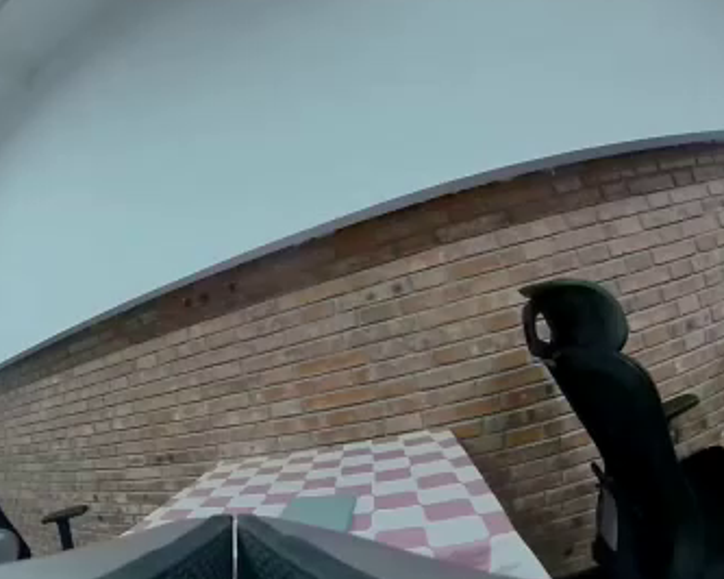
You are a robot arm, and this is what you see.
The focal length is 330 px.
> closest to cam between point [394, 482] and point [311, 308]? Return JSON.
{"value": "point [394, 482]"}
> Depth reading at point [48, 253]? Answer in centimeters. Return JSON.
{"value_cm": 104.1}
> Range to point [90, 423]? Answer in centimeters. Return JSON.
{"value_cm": 106.0}
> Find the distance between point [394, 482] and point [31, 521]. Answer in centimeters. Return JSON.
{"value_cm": 224.6}
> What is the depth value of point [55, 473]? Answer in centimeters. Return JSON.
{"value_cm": 102.6}
